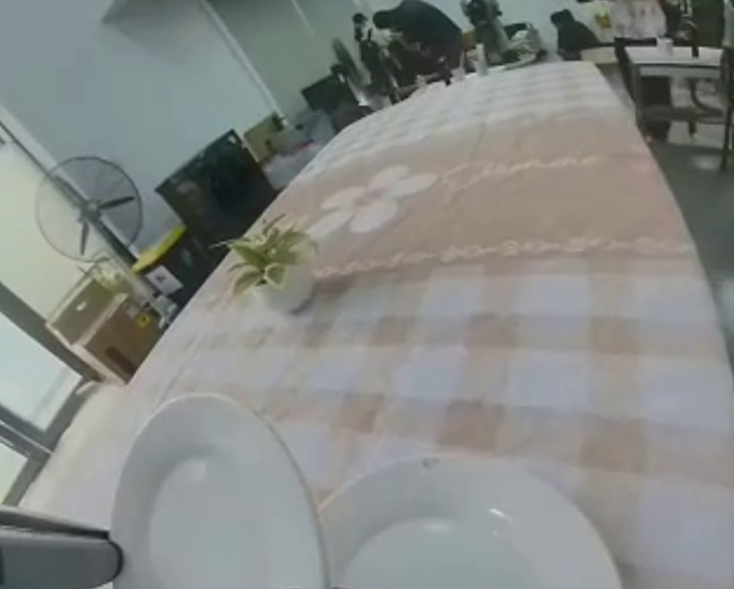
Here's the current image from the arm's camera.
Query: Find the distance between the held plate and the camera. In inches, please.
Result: 4.7
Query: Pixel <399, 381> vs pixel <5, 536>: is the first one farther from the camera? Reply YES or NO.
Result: YES
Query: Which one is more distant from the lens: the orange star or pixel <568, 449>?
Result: no orange star visible
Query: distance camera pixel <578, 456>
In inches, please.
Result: 5.7
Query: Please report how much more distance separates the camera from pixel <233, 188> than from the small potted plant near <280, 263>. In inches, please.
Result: 92.0
